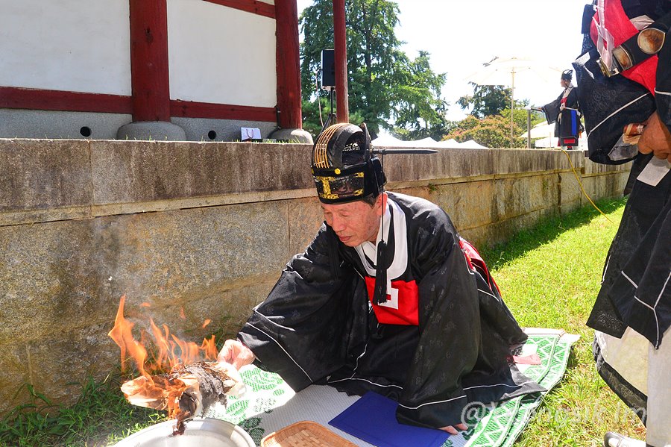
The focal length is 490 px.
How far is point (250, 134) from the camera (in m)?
8.148
